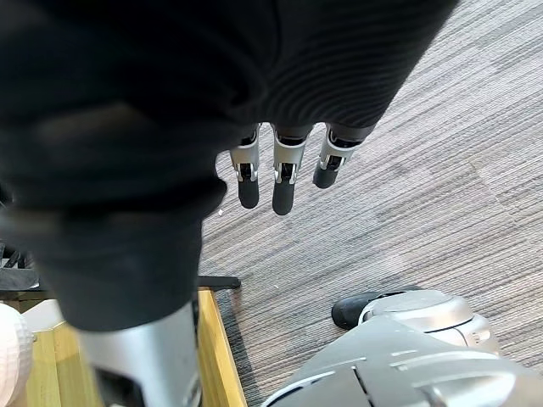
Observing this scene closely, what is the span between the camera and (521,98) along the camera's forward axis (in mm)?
465

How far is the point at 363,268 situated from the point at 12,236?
54.4 cm

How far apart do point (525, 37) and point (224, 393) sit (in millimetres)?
907

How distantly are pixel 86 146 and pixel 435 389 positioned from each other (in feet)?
0.441

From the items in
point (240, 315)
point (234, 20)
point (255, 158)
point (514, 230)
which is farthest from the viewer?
point (240, 315)

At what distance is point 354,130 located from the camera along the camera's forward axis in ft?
0.351

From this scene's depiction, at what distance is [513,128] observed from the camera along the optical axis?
0.462m

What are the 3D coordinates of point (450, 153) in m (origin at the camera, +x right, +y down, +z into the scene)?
(0.361, -0.118, 0.496)

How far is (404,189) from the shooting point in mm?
517

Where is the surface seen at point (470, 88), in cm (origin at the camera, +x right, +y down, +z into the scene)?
(40.9, -25.1, 50.3)

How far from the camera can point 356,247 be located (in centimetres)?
53.2

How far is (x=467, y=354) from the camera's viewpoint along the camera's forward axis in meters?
0.119

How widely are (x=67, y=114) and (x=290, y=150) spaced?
4.53 inches

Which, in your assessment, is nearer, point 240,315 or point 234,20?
point 234,20

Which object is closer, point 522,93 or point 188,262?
point 188,262

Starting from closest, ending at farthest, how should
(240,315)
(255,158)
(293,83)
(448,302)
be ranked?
(293,83) < (255,158) < (448,302) < (240,315)

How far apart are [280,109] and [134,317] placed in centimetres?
6.2

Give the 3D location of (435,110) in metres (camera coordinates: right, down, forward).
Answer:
(0.349, -0.213, 0.521)

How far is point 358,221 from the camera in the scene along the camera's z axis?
21.23 inches

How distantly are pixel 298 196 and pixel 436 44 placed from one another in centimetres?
43.9

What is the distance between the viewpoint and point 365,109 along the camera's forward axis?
0.258ft

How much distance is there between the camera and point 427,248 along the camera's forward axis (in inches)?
19.00

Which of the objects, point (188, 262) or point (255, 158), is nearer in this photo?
point (188, 262)
